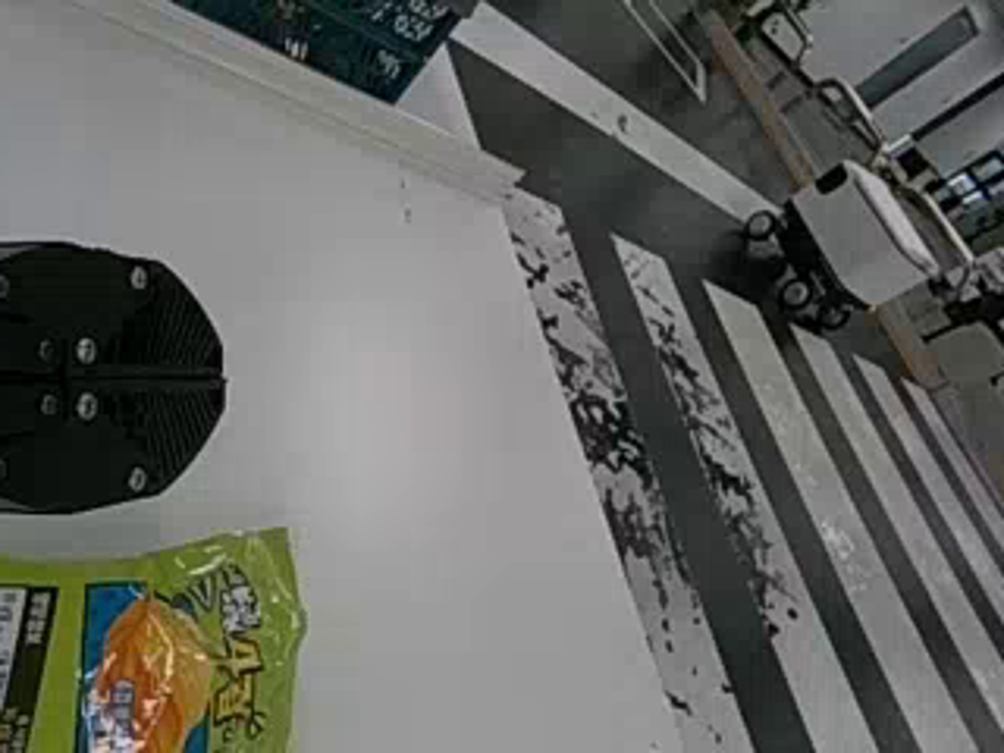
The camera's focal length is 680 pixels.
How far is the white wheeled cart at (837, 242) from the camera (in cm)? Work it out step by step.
Actual size ≈ 76.3 cm
Opposite edges: (809, 188), (870, 305)
Size in the image = sqrt((870 - 809)^2 + (305 - 188)^2) = 132 px
Distance from the camera = focal length * actual size / size in the image = 680 * 76.3 / 132 = 393.1 cm
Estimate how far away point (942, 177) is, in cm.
1189.3
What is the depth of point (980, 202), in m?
11.773
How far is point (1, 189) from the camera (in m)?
0.370
